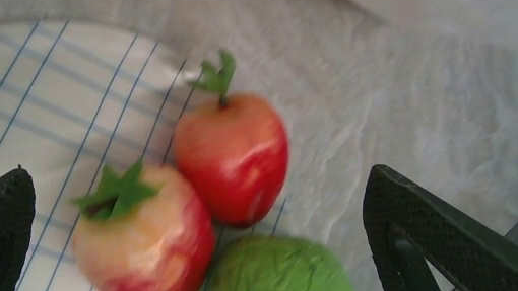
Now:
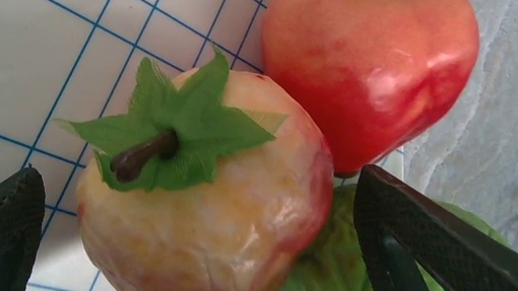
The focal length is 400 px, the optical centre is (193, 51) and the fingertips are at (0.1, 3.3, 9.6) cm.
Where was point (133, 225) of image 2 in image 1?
[97, 242]
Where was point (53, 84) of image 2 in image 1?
[59, 182]
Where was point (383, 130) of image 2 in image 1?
[234, 190]
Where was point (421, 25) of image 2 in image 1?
[244, 131]
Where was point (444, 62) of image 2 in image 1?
[260, 148]
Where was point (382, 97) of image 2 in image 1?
[227, 172]
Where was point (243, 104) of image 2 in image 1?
[148, 179]
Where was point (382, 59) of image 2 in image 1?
[225, 150]
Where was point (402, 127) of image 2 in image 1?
[247, 187]
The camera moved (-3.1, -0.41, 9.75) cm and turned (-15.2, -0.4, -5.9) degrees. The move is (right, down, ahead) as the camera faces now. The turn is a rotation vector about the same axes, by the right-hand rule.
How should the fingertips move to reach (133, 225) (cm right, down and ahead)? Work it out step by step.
Match in image 1: (97, 242)
Lens distortion: small
With the camera's turn undone = (97, 242) rotated by (15.2, 0.4, 5.9) degrees = (95, 114)
Shift in y = 114 − 225 = -111 px
Pixels from centre = 114 − 51 = 63 px
Depth = (focal length × move down − pixels from centre × move ahead) / shift = (400 × (-0.41) − 63 × 9.75) / (-111) = (-164 − 614.25) / (-111) = -778.25 / (-111) = 7.0 cm
Right of the camera = (x − centre x) × depth / focal length = (133 − 193) × 7.0 / 400 = -1.1 cm
Down from the camera = (y − centre y) × depth / focal length = (225 − 51) × 7.0 / 400 = 3.0 cm
From the fingertips = (right, down, depth) − fingertips = (-1.1, 3.0, 7.0) − (0.1, 3.3, 9.6) = (-1.2, -0.3, -2.6) cm
Between the fingers? maybe
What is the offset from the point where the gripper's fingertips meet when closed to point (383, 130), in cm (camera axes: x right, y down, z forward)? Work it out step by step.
Match in image 1: (234, 190)
Lens distortion: small
With the camera's turn undone = (234, 190) rotated by (15.2, 0.4, 5.9) degrees = (226, 82)
Shift in x = 226 − 383 = -157 px
Pixels from centre = 226 − 193 = 33 px
Depth = (focal length × move right − pixels from centre × move ahead) / shift = (400 × (-3.1) − 33 × 9.75) / (-157) = (-1240 − 321.75) / (-157) = -1561.75 / (-157) = 9.9 cm
Right of the camera = (x − centre x) × depth / focal length = (383 − 193) × 9.9 / 400 = 4.7 cm
Down from the camera = (y − centre y) × depth / focal length = (130 − 51) × 9.9 / 400 = 2.0 cm
From the fingertips = (right, down, depth) − fingertips = (4.7, 2.0, 9.9) − (0.1, 3.3, 9.6) = (4.6, -1.3, 0.3) cm
Between the fingers? maybe
